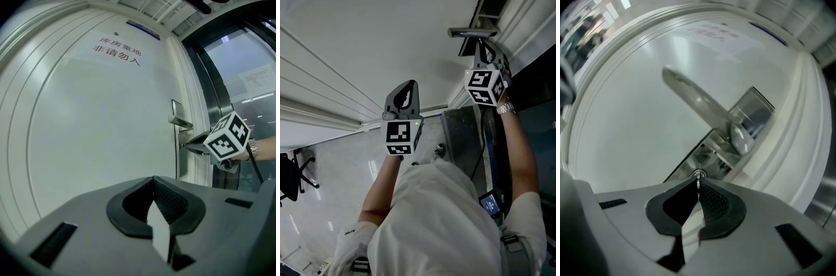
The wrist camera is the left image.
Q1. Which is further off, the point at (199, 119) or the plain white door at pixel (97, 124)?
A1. The point at (199, 119).

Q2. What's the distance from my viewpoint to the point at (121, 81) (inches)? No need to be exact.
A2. 8 inches.

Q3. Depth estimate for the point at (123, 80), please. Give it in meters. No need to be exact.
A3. 0.22 meters.

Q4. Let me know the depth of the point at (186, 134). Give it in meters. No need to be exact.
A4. 0.31 meters.

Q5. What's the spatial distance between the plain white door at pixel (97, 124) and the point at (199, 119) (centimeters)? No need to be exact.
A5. 42 centimeters.

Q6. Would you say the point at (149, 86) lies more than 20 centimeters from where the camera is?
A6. Yes.

